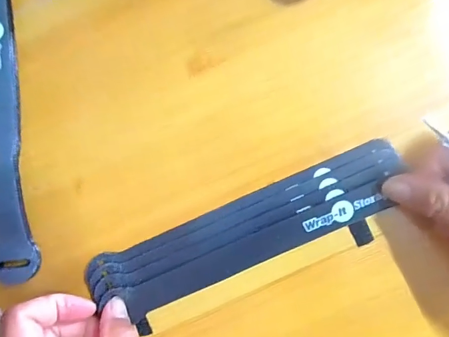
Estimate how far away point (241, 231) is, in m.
0.234
